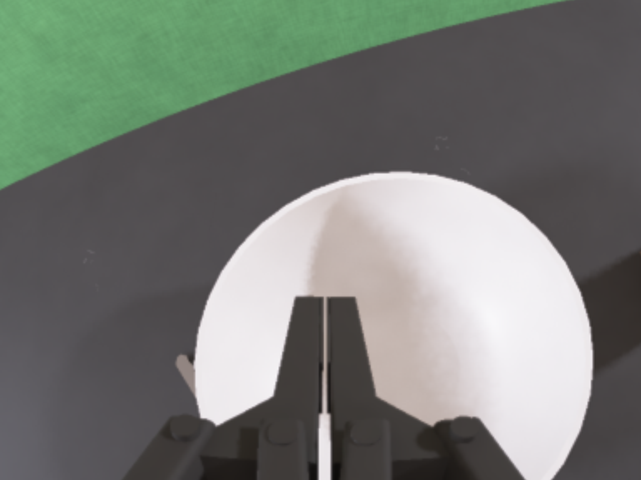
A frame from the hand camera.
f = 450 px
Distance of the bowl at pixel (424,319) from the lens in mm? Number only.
214
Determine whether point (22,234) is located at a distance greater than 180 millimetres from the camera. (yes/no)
Yes.
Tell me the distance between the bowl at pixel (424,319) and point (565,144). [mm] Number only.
136
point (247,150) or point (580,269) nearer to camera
point (580,269)
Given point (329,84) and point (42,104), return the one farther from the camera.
point (42,104)
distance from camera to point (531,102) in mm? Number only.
254
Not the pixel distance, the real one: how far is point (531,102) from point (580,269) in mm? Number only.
112
